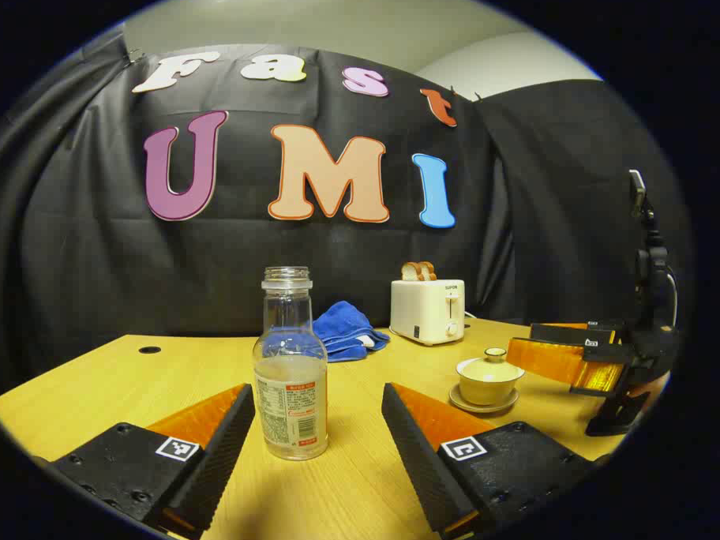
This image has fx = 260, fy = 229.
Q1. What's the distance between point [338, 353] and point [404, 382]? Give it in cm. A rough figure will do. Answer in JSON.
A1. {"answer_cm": 16}

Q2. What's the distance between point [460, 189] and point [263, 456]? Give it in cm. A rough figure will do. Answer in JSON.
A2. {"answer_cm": 93}

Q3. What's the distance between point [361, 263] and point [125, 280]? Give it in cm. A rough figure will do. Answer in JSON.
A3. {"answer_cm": 66}

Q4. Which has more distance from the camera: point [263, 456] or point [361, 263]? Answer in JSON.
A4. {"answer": "point [361, 263]"}

